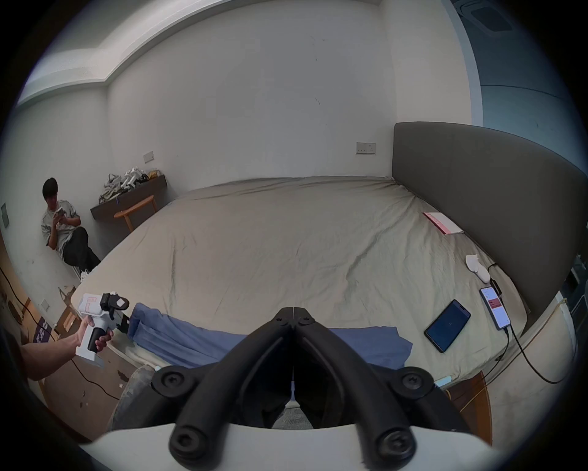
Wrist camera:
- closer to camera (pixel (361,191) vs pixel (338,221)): pixel (338,221)
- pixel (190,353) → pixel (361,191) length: 116.8 cm
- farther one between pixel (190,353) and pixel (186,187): pixel (186,187)
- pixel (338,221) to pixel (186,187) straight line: 154.8 cm
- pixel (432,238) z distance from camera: 59.1 cm
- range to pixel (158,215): 106.1 cm
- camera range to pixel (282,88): 104.3 cm
